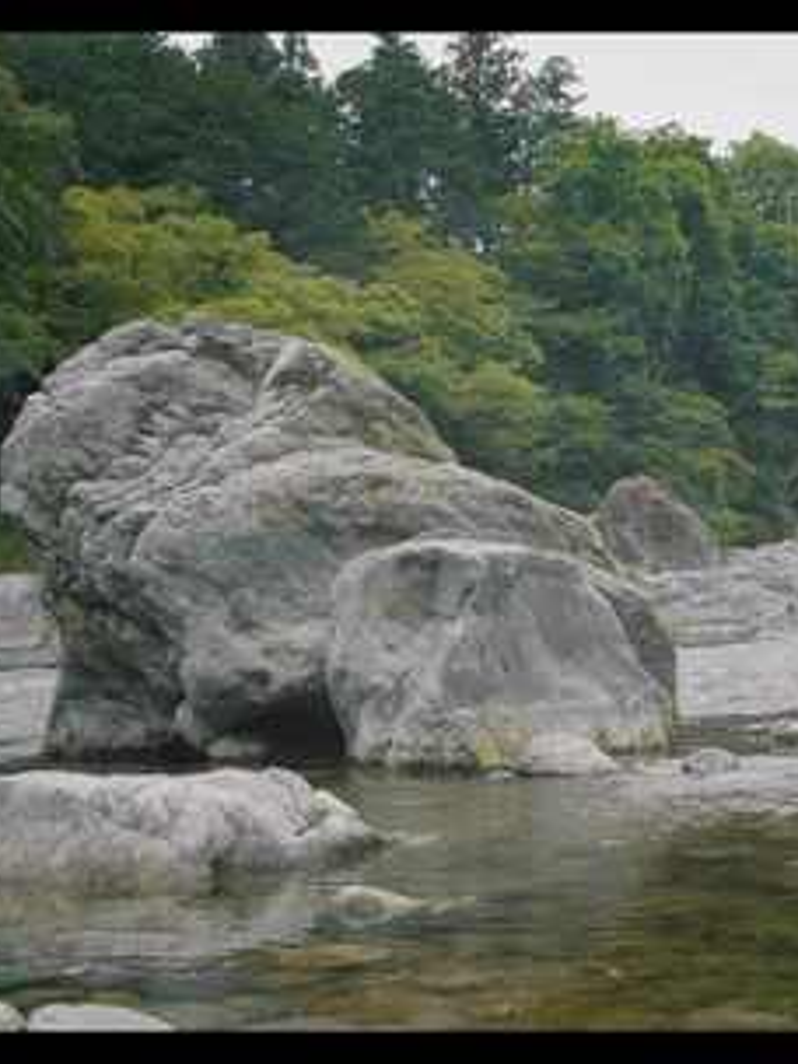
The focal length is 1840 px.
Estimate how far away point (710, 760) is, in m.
11.262
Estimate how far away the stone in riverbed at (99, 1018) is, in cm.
468.9
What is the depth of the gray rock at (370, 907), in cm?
666.4
